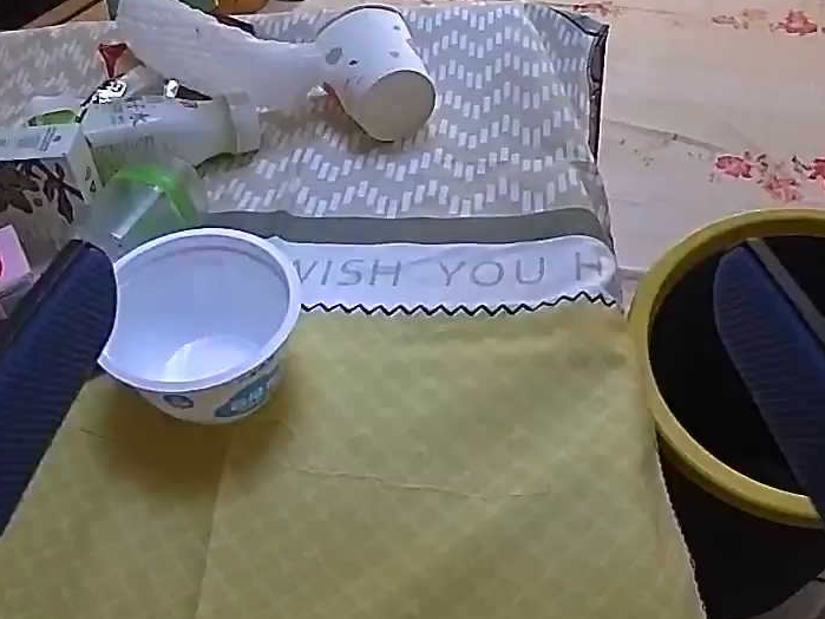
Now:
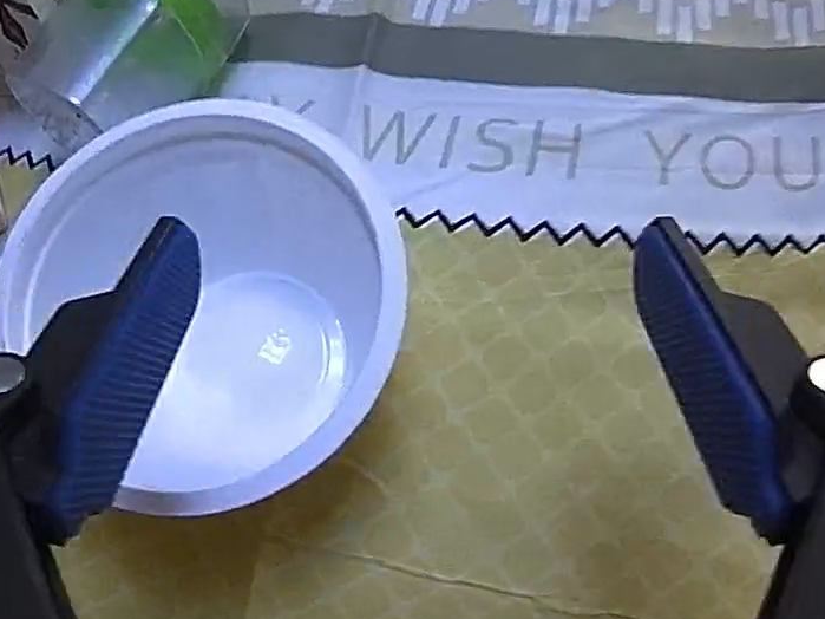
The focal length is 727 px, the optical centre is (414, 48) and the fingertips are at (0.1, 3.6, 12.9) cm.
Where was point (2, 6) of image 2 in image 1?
[63, 190]
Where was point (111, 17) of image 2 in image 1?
[133, 199]
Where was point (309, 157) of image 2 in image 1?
[257, 256]
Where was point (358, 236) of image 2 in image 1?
[279, 295]
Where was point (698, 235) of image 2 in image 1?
[467, 307]
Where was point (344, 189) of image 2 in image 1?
[275, 272]
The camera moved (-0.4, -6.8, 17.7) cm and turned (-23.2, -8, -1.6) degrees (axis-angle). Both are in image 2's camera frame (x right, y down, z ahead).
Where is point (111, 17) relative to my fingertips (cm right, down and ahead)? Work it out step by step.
Match in image 1: (133, 199)
Lens distortion: too large to triangulate
Depth by eye ≈ 21.4 cm
Right of the camera ≈ -9.5 cm
Down from the camera ≈ -1.0 cm
Offset = (right, down, depth) - fingertips = (-9.5, -1.0, 21.4) - (0.1, 3.6, 12.9) = (-9.6, -4.6, 8.5) cm
Is that point where the fingertips would close? no
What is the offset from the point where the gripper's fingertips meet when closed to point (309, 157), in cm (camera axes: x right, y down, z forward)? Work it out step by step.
Match in image 1: (257, 256)
Lens distortion: too large to triangulate
Depth by eye ≈ 17.0 cm
Right of the camera = (x - centre x) · depth / focal length = (309 - 414) · 17.0 / 727 = -2.5 cm
Down from the camera = (y - centre y) · depth / focal length = (157 - 48) · 17.0 / 727 = 2.5 cm
Offset = (right, down, depth) - fingertips = (-2.5, 2.5, 17.0) - (0.1, 3.6, 12.9) = (-2.6, -1.1, 4.1) cm
Is that point where the fingertips would close? no
